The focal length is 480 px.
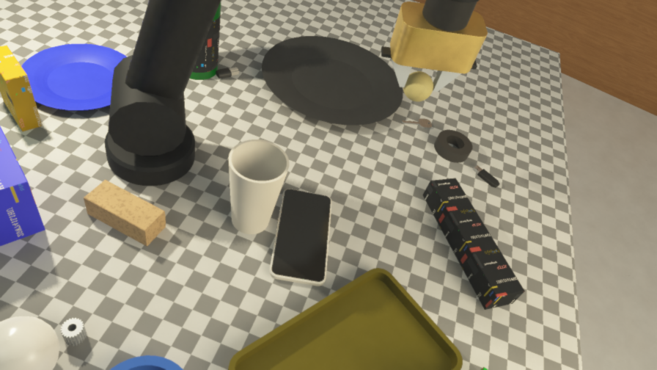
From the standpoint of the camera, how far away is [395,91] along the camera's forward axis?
887 millimetres

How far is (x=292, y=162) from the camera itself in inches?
28.74

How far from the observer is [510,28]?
2450 mm

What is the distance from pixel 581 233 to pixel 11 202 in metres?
1.718

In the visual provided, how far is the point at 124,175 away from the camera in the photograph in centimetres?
62.8

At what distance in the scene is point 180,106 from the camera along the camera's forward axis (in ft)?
1.930

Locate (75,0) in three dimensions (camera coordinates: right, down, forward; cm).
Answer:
(-46.7, -34.0, 88.9)

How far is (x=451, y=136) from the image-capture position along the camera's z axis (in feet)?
2.723

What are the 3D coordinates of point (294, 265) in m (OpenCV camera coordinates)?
(-0.042, 0.100, 0.600)

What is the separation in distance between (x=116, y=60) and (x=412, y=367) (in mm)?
645

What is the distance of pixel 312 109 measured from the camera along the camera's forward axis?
0.807m

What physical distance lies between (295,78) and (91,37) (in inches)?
13.96

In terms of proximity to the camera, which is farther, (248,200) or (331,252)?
(331,252)

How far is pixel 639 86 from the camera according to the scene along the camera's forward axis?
233.2 centimetres

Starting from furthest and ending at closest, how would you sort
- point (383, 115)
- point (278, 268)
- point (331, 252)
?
point (383, 115) → point (331, 252) → point (278, 268)

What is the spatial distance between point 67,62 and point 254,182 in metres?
0.445

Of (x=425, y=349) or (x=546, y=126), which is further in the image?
(x=546, y=126)
